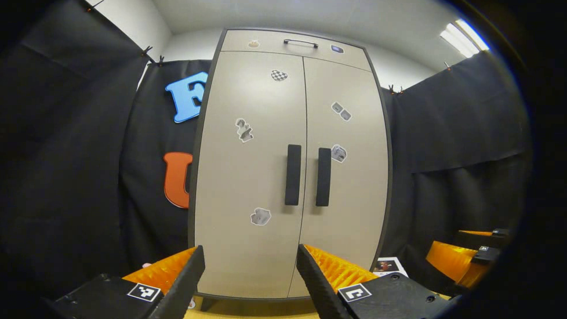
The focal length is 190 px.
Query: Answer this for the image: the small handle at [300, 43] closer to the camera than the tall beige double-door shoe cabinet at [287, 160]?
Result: No
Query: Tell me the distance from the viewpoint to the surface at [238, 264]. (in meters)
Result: 0.353
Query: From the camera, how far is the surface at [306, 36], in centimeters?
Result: 46.9
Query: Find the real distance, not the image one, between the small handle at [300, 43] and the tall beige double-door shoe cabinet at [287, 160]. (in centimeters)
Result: 41.5
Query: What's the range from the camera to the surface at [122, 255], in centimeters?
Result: 48.5
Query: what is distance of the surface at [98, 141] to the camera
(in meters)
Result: 0.439
